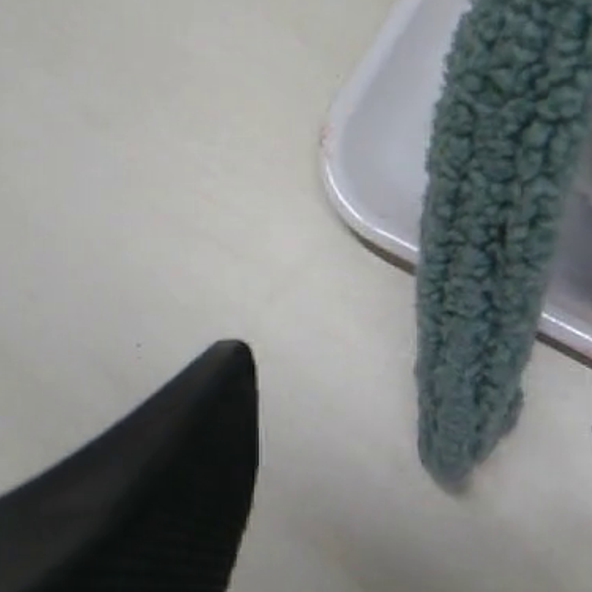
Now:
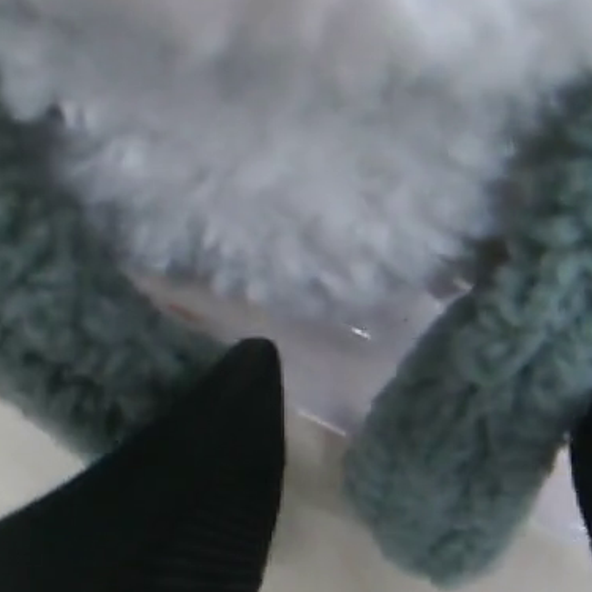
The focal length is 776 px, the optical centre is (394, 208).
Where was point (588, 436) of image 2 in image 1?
on the gripper
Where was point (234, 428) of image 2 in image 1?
on the gripper
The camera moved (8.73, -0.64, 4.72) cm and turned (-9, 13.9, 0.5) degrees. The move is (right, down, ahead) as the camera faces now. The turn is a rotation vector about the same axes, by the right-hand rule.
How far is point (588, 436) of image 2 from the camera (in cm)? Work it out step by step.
Same point in image 1: it moves with the camera, so can't triangulate
Estimated depth ≈ 10.9 cm
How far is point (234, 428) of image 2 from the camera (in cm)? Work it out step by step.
Same point in image 1: it moves with the camera, so can't triangulate
Estimated depth ≈ 9.2 cm
